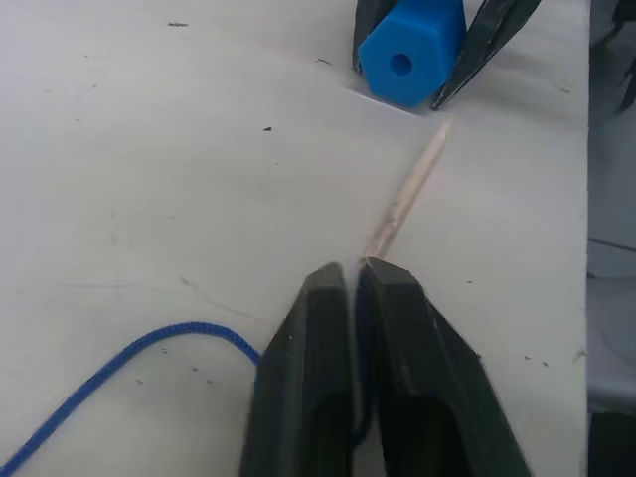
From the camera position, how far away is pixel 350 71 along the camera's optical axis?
0.506ft

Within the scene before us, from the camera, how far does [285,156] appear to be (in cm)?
12.6

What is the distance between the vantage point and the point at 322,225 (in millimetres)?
114

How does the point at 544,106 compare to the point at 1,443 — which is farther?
the point at 544,106

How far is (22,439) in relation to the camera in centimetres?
8.0

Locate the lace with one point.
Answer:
(120, 363)

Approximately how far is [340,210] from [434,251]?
0.098 feet

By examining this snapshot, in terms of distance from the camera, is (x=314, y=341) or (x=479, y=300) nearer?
(x=314, y=341)

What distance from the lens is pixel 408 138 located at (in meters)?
0.133

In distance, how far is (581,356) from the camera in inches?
3.82

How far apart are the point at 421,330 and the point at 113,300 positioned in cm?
7.7

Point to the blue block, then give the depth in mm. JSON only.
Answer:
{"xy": [407, 51], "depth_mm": 127}

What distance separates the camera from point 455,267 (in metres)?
0.105

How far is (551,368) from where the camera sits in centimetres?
9.2

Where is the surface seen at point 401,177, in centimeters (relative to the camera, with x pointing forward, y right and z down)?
(12.3, 2.6, -1.9)

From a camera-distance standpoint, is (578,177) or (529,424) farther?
(578,177)

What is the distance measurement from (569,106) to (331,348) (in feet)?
0.481

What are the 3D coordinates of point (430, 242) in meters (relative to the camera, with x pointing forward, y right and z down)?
(0.109, 0.031, 0.001)
